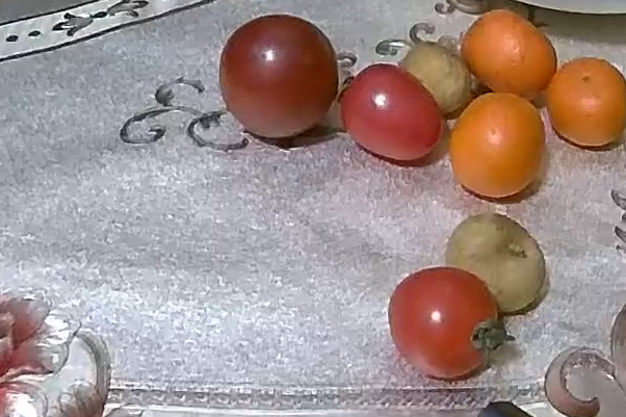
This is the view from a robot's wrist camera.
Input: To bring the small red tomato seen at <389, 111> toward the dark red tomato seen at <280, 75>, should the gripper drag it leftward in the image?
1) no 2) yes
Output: 2
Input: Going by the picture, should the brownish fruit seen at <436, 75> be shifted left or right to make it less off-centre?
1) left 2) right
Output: 1
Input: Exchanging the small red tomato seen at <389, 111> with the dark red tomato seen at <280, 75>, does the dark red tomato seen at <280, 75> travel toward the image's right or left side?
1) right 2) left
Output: 1
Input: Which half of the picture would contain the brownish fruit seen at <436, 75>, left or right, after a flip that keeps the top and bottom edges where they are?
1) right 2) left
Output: 2
